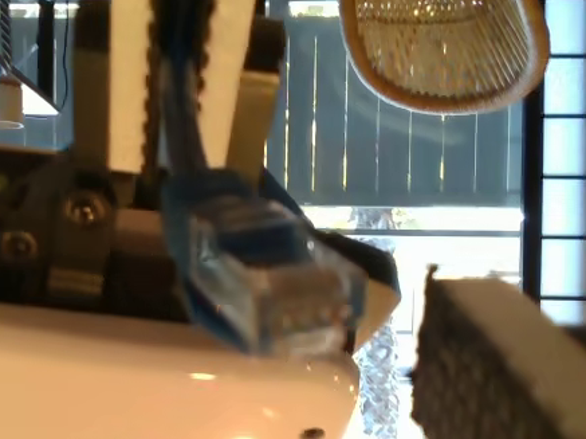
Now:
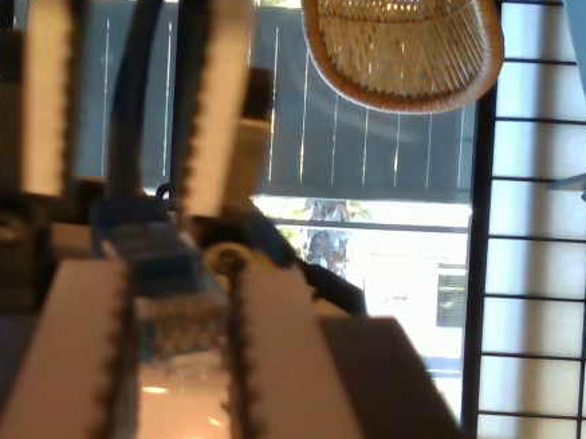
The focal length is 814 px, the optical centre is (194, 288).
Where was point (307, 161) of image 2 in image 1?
[351, 171]
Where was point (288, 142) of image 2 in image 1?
[331, 152]
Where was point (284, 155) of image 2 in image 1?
[327, 165]
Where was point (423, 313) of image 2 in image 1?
hidden
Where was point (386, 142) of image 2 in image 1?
[431, 147]
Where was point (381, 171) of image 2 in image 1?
[427, 176]
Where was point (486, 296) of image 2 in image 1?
[542, 298]
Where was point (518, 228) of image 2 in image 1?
[572, 228]
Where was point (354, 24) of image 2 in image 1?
[394, 27]
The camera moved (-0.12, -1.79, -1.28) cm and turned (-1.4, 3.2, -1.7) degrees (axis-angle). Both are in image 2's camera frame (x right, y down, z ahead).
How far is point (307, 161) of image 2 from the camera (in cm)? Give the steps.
Match in image 1: (351, 171)
Lens distortion: small
With the camera's turn undone = (351, 171) rotated by (1.4, -3.2, 1.7) degrees = (308, 156)
Shift in y = 156 − 161 = -5 px, too small to triangulate
Depth ≈ 261.4 cm
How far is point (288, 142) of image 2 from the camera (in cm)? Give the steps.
Match in image 1: (331, 152)
Lens distortion: small
With the camera's turn undone = (331, 152) rotated by (1.4, -3.2, 1.7) degrees = (289, 136)
Shift in y = 136 − 142 = -6 px, too small to triangulate
Depth ≈ 262.5 cm
